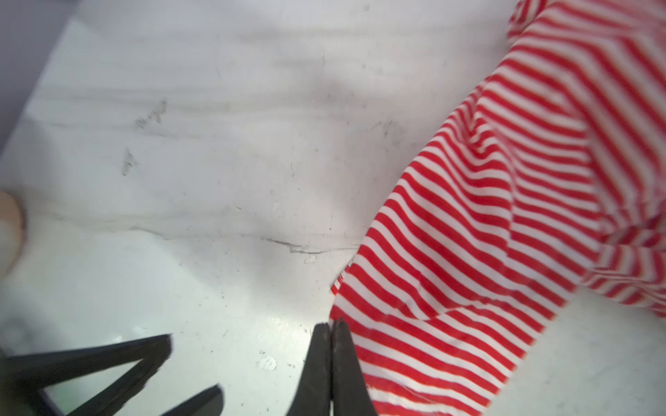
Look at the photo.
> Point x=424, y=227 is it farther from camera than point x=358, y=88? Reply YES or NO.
NO
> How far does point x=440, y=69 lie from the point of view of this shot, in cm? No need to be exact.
19 centimetres
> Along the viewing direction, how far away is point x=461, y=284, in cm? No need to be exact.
17 centimetres
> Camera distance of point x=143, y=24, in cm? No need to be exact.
25 centimetres
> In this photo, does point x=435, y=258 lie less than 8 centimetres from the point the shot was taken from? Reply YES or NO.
NO
